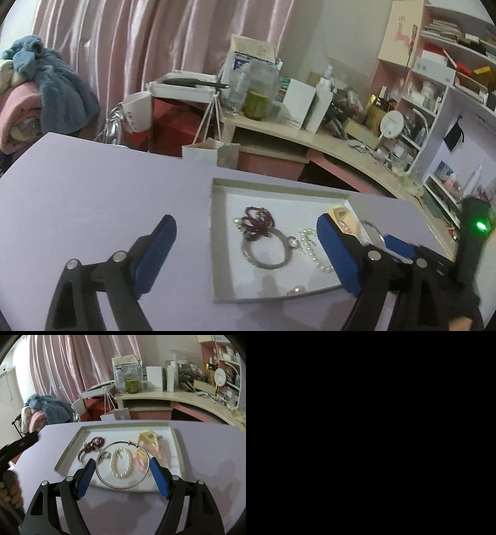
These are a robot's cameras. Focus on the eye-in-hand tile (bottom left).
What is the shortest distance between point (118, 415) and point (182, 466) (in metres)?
0.517

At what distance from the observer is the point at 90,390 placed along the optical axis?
0.637 m

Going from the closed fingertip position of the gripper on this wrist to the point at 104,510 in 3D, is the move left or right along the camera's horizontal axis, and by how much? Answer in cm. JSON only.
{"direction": "left", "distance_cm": 3.5}

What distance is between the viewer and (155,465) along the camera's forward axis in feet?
0.322

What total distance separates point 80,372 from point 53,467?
95.2 cm

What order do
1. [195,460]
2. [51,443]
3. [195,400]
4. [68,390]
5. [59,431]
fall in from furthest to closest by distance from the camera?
[68,390]
[195,400]
[59,431]
[51,443]
[195,460]

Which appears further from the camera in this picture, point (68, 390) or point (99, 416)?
point (68, 390)

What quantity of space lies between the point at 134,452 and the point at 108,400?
0.472 meters

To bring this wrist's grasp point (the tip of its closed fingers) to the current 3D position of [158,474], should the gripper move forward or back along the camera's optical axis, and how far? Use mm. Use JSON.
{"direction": "back", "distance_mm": 43}

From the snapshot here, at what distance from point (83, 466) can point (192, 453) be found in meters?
0.282

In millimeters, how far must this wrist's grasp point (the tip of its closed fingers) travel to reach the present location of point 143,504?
95

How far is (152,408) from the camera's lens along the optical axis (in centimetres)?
61.2

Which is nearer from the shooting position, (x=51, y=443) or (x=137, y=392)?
(x=51, y=443)

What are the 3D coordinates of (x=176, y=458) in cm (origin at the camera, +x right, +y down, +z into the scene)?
(12.2, 5.4, 18.6)

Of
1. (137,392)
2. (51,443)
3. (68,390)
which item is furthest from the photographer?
(68,390)

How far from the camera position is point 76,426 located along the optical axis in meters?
0.391

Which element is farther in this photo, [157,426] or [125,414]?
[125,414]

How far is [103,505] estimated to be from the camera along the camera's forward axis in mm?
143

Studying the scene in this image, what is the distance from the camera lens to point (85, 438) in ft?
1.010

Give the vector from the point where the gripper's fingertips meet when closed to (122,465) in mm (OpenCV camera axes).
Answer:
(-2, 32, 78)

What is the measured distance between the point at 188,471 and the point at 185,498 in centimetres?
6.3

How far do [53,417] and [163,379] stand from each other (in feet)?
3.527

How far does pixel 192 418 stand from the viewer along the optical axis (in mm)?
494

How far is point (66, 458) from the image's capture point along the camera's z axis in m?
0.235

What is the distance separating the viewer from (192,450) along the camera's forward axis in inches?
7.60

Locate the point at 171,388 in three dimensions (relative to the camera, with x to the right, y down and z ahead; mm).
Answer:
(345, -334, 554)

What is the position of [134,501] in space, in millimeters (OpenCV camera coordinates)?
(21, 122, 141)
